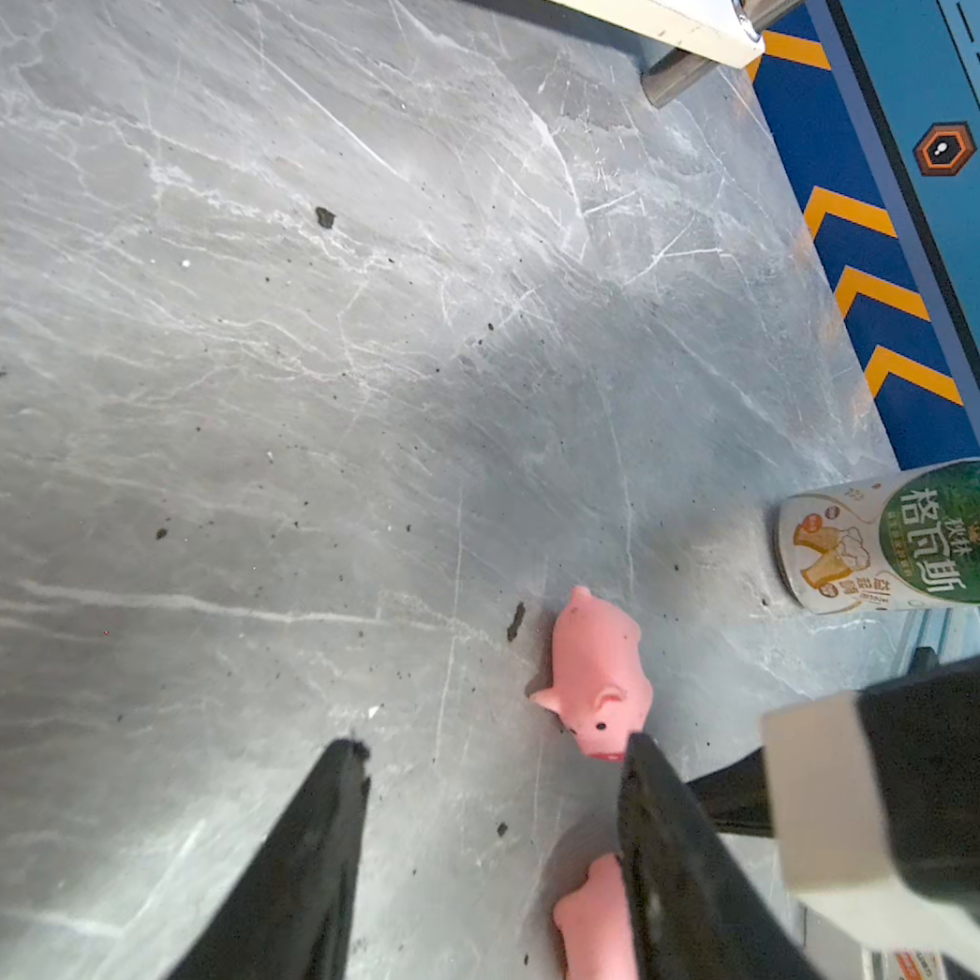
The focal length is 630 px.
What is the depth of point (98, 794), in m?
0.126
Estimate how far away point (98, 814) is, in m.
0.126
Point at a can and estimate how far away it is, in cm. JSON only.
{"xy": [937, 534], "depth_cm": 29.6}
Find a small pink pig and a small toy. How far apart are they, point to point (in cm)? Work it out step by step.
Small pink pig: at (600, 694), depth ≈ 19.7 cm
Small toy: at (593, 921), depth ≈ 18.7 cm
Offset across the image ≈ 5.9 cm
Depth offset = 19.7 − 18.7 = 1.0 cm
Total distance = √(offset across the image² + depth offset²) = √(5.9² + 1.0²) = 6.0 cm
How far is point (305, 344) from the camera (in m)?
0.186
